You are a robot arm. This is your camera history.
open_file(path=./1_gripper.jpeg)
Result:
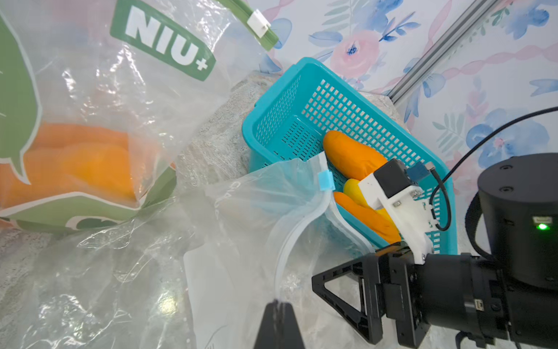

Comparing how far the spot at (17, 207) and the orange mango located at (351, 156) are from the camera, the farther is the orange mango located at (351, 156).
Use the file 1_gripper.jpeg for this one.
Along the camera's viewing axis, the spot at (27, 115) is 14.6 cm out.
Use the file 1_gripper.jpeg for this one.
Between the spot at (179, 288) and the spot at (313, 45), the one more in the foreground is the spot at (179, 288).
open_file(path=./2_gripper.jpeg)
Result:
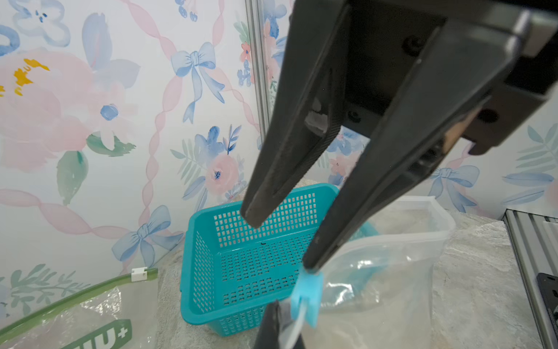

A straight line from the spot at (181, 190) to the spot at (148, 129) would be 16.9 cm long.
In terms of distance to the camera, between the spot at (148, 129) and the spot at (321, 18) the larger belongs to the spot at (148, 129).
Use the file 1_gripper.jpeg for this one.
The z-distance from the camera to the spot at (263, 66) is 56.3 cm.
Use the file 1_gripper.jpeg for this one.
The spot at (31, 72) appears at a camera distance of 13.8 cm.
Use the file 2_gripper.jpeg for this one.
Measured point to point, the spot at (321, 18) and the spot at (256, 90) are 78.0 cm apart.
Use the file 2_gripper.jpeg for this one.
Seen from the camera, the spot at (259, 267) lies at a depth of 54.7 cm.
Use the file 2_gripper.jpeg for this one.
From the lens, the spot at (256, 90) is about 83.2 cm away.
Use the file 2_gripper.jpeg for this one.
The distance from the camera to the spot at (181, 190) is 64.2 cm.
